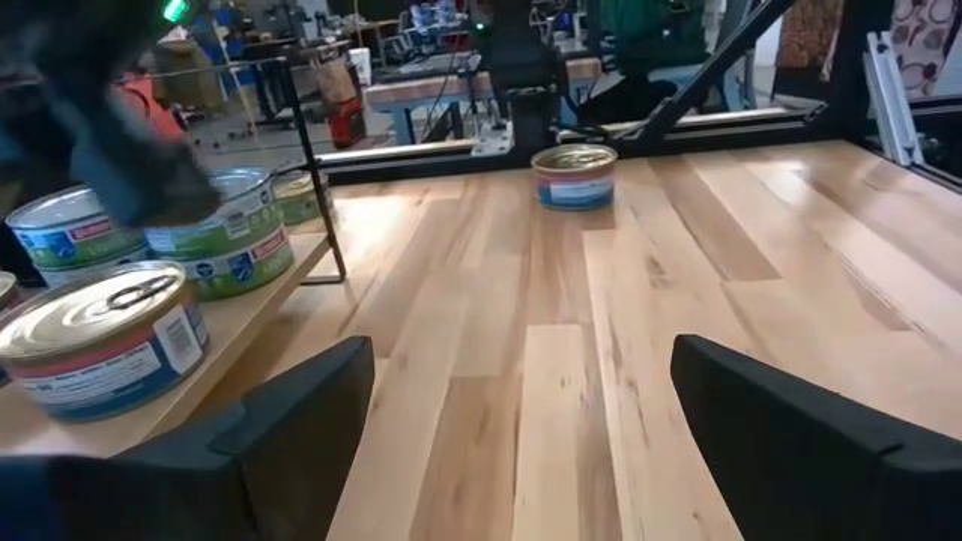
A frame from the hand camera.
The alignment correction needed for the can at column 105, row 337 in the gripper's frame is 18.1 cm left and 4.5 cm down.
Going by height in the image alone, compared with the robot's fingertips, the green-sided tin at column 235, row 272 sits higher.
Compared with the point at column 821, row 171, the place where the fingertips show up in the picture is lower.
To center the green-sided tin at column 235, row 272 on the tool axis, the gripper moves 17.3 cm left and 5.0 cm down.
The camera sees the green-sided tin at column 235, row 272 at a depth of 31.4 cm.
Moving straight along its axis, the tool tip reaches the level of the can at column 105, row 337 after 9.8 cm.
